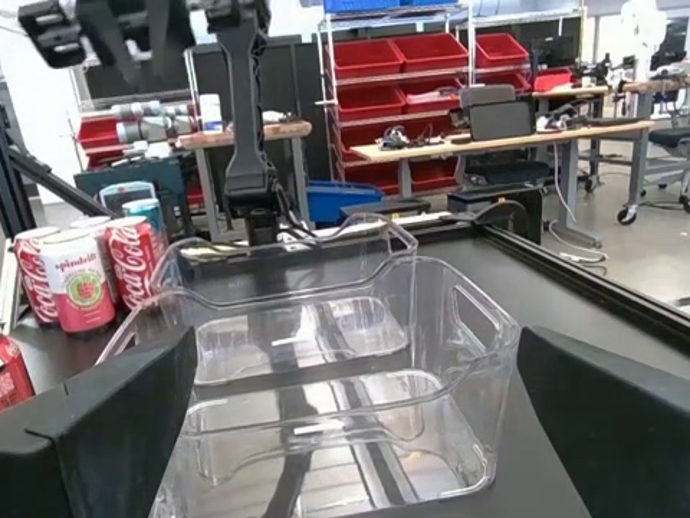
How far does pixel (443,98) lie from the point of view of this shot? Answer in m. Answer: 3.268 metres.
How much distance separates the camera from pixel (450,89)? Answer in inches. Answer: 132.6 inches.
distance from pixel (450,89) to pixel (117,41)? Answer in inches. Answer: 129.8 inches.
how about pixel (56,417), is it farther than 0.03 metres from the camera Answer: Yes.
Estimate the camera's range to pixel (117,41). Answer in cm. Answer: 37.2 centimetres.
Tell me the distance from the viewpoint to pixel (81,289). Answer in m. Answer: 0.546 metres.
